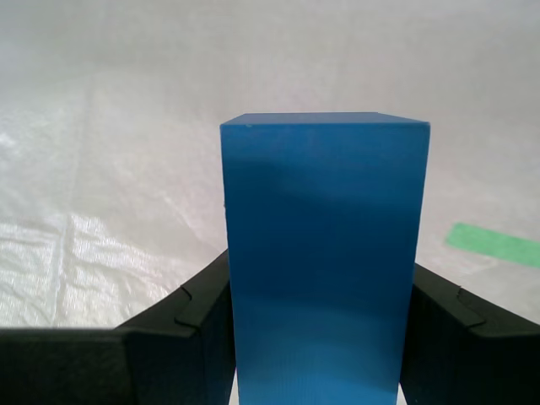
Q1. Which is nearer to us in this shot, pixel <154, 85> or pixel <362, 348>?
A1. Pixel <362, 348>

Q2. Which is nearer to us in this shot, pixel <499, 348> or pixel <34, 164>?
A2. Pixel <499, 348>

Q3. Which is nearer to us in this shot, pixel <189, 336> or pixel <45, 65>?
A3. Pixel <189, 336>

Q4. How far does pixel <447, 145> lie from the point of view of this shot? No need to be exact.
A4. 24 centimeters

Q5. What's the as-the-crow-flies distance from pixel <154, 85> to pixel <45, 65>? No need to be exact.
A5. 8 centimeters

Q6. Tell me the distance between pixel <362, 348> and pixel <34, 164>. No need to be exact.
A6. 26 centimeters

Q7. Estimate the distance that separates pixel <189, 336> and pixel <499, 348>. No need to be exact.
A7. 5 centimeters

